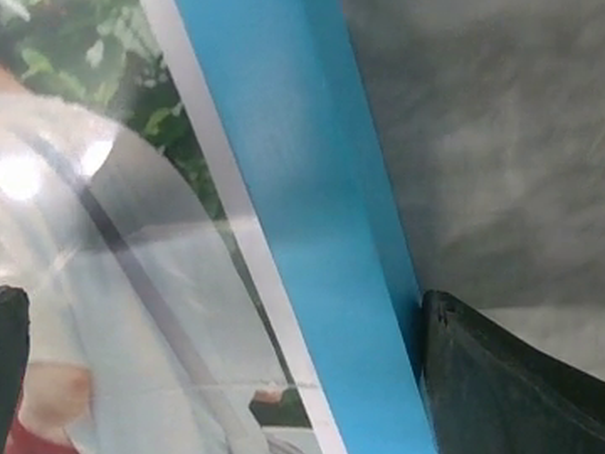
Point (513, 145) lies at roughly 133 mm from the camera.
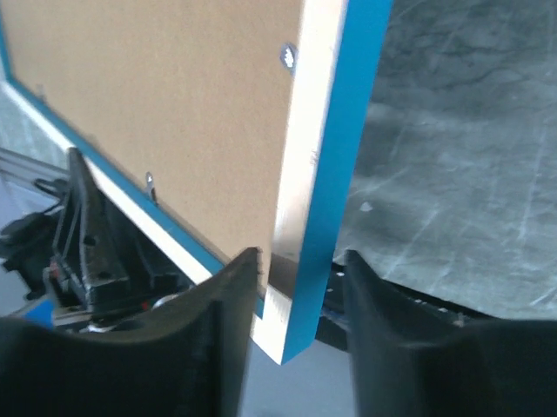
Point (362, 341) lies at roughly 91 mm from the camera.
